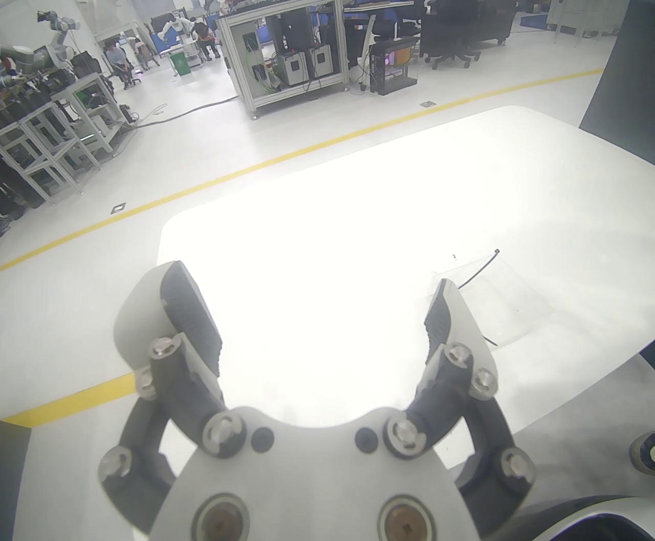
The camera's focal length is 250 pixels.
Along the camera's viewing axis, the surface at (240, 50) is 238.9 cm out.
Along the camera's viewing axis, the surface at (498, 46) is 331.3 cm out.
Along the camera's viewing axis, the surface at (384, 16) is 257.2 cm out.
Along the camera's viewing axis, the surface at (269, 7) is 218.9 cm out.
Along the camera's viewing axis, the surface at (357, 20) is 250.7 cm out.
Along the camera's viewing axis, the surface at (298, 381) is 29.7 cm out.
